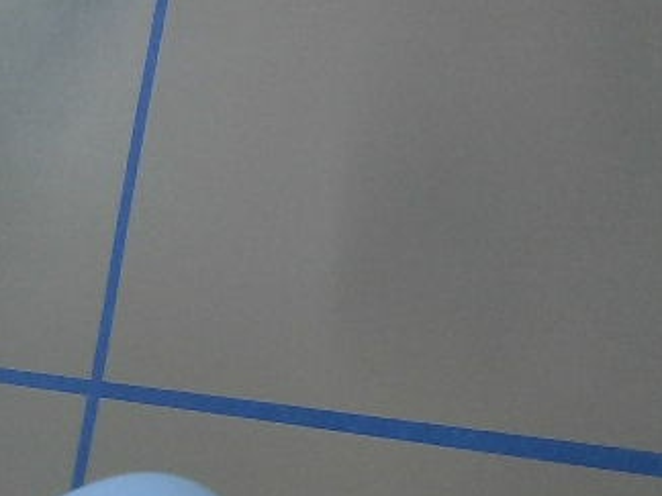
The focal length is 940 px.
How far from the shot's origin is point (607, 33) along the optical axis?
0.475 m

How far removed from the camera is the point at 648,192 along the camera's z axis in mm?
445

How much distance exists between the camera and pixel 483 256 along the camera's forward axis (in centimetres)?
47.4

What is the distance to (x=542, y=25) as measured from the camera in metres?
0.493

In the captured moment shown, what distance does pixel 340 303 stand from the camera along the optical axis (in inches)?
19.88

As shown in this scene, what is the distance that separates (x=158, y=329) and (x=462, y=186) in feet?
0.657

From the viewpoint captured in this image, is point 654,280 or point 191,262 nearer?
point 654,280

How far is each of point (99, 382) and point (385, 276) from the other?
0.651 feet

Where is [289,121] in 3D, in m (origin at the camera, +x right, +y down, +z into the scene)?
(-0.025, -0.074, 0.553)

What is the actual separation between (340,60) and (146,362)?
21.1cm

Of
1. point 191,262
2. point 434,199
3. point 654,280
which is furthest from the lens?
point 191,262

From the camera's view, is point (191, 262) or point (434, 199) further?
point (191, 262)

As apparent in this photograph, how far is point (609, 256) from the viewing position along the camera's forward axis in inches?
17.54

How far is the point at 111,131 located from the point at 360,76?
0.605ft

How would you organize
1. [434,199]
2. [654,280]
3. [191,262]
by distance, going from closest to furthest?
1. [654,280]
2. [434,199]
3. [191,262]

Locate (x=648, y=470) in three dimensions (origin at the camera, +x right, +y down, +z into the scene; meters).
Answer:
(0.133, 0.094, 0.413)

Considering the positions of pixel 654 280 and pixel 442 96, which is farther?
pixel 442 96

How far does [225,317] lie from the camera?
538mm

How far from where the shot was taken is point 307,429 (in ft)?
1.622

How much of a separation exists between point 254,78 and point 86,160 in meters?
0.136

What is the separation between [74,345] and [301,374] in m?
0.170

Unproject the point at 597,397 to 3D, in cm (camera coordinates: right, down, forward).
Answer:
(11.7, 6.6, 43.1)

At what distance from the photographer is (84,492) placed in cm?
17.1
